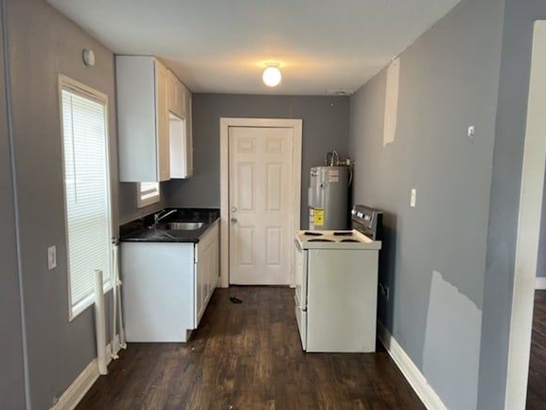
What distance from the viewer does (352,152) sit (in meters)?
4.48

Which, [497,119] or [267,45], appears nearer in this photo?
[497,119]

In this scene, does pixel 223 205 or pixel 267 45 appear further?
pixel 223 205

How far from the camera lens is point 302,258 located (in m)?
3.00

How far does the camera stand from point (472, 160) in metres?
1.88

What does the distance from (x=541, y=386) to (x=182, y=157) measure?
371 cm

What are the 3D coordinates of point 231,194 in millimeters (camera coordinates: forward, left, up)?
(4704, 526, 131)

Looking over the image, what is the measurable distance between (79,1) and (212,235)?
257 cm

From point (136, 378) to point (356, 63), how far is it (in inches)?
118

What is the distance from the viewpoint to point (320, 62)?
124 inches

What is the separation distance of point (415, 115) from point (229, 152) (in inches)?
101

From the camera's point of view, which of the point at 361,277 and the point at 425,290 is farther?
the point at 361,277

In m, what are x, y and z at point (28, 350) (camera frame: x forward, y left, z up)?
(1.84, 1.21, -0.72)

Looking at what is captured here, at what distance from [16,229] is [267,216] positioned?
3.19 metres

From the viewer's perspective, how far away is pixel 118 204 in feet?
10.1

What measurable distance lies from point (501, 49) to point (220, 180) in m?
3.44

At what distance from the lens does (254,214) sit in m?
4.73

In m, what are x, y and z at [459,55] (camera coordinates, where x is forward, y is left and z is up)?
(2.02, -1.01, 0.81)

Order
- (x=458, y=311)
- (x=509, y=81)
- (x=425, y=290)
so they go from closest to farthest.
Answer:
(x=509, y=81)
(x=458, y=311)
(x=425, y=290)

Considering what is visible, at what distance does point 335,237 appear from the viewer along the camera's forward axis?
3250 millimetres

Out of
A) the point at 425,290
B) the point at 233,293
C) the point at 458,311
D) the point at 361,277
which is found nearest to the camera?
the point at 458,311

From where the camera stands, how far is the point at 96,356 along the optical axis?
2634 mm

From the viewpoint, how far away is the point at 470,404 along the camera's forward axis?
73.9 inches
